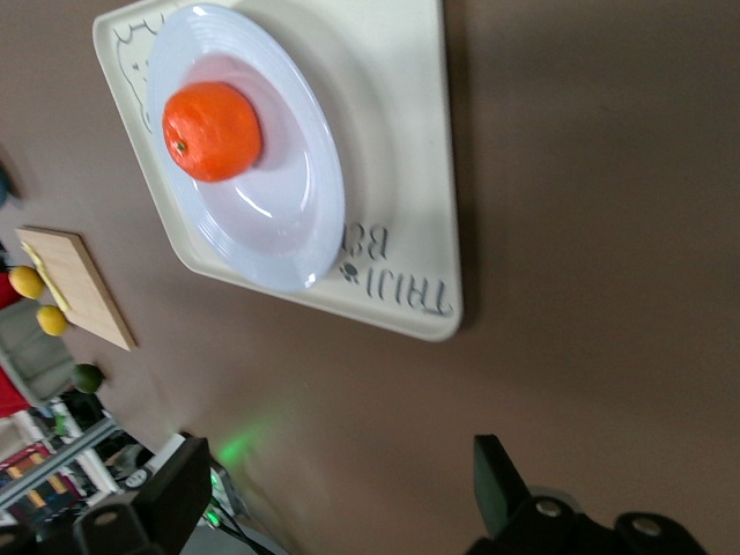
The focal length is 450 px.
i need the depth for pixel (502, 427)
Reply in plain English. Close to 359 mm.
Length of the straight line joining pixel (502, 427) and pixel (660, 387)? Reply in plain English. Around 129 mm, point to point.
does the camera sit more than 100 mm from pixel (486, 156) Yes.
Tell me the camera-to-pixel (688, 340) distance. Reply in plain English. The depth is 241 mm.
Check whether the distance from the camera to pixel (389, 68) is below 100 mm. No.
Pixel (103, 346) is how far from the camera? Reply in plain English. It's about 1049 mm away.
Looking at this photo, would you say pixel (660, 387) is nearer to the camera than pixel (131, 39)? Yes.
